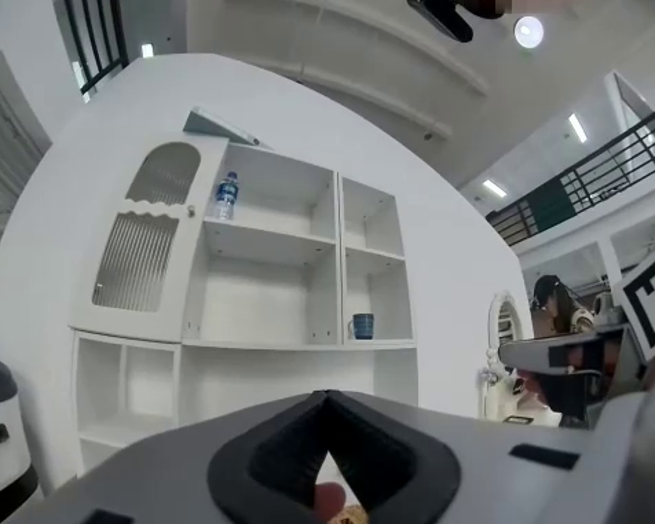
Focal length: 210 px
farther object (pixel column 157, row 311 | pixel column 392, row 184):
pixel column 392, row 184
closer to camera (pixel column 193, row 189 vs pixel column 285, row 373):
pixel column 193, row 189
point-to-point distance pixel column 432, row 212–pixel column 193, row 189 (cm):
138.4
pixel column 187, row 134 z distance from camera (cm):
56.2
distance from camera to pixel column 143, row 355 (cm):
50.6
